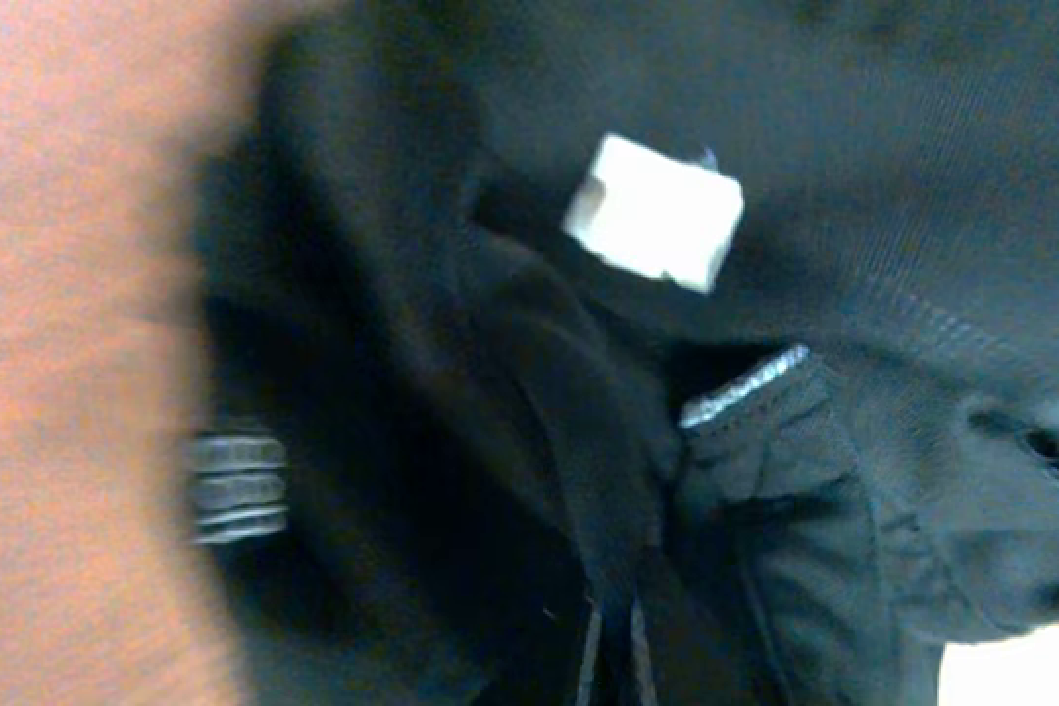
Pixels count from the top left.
| estimated width of the small white tag at (655, 208) (cm) | 3 |
| straight-line distance the garment at (956, 483) to the small white tag at (655, 208) (cm) | 8 |
